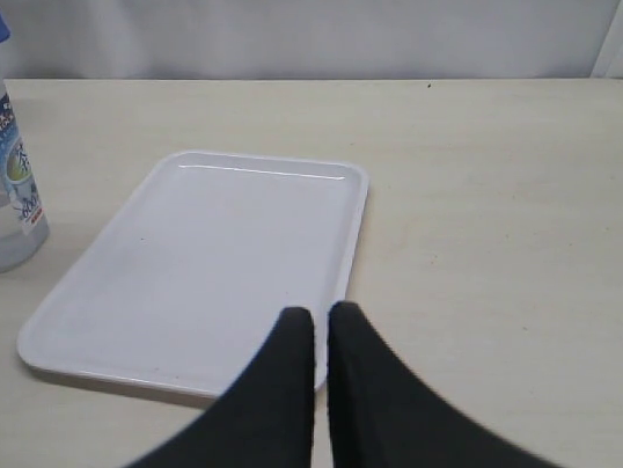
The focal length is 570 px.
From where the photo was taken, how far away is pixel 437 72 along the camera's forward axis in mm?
704

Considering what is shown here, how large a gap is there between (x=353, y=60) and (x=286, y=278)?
0.387 m

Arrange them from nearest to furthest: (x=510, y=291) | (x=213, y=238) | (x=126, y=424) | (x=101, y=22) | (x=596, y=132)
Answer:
(x=126, y=424) < (x=510, y=291) < (x=213, y=238) < (x=596, y=132) < (x=101, y=22)

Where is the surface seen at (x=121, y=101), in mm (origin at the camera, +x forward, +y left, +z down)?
(666, 225, -157)

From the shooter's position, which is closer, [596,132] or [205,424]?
[205,424]

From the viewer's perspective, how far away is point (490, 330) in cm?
37.0

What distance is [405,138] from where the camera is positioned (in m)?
0.579

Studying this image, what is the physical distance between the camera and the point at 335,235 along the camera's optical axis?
1.476 feet

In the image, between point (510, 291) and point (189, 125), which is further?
point (189, 125)

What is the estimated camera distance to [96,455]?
0.303 meters

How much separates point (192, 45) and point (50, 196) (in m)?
0.293

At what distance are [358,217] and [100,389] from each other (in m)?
0.228

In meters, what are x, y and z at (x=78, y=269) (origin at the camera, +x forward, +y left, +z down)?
(0.415, 0.170, 0.026)

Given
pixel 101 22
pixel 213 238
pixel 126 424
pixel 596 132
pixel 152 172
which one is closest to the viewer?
pixel 126 424

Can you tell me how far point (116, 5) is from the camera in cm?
67.1

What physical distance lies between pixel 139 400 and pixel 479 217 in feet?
0.967

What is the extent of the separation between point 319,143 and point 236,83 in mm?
190

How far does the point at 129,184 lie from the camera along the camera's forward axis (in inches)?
20.30

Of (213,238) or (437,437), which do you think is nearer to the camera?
(437,437)

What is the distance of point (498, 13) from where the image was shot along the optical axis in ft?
2.141

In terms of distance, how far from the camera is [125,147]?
0.573 metres

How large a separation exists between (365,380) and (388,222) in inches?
15.11

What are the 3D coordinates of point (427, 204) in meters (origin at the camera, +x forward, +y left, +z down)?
(0.484, -0.098, -0.025)
